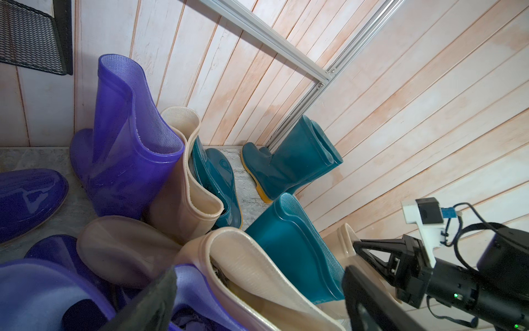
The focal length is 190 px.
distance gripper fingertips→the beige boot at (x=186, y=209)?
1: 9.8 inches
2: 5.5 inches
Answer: 2: 5.5 inches
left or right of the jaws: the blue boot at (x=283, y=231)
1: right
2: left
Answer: 1: right
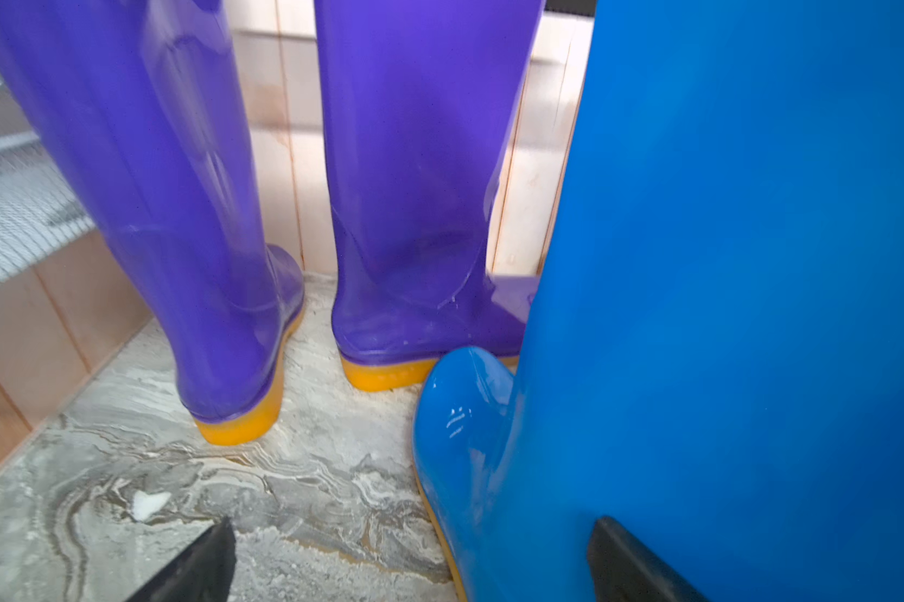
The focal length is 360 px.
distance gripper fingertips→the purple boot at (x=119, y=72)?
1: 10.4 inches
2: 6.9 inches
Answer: 2: 6.9 inches
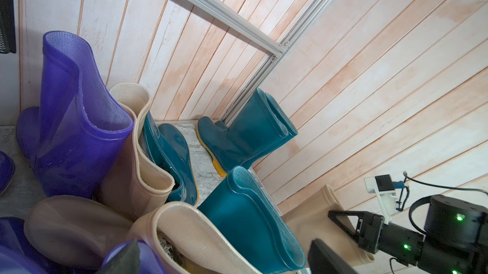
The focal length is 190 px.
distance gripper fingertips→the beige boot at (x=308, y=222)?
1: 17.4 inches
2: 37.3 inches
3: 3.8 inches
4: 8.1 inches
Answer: 1: 17.4 inches
